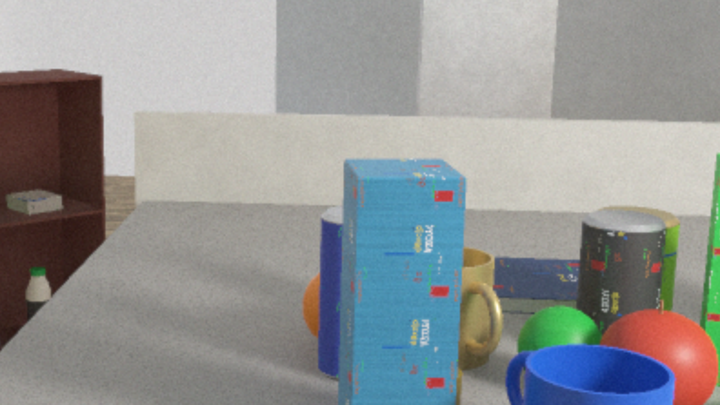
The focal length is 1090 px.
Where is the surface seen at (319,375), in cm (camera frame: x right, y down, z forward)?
(-3.3, 13.9, 87.8)

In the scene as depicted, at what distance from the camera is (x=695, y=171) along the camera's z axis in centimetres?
150.2

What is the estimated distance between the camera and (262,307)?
1.05m

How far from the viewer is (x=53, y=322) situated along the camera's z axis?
981 mm

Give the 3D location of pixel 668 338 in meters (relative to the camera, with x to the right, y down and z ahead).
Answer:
(0.215, 0.096, 0.786)

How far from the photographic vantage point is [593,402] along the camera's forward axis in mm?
661

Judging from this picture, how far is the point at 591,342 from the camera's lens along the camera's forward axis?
2.758 ft

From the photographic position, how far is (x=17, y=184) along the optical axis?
224.0 centimetres

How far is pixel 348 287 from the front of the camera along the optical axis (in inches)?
28.79

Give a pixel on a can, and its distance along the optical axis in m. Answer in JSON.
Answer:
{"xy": [620, 266], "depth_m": 0.897}

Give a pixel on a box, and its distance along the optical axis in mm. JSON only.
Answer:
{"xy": [400, 309], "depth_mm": 706}

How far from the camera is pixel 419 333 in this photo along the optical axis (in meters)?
0.71
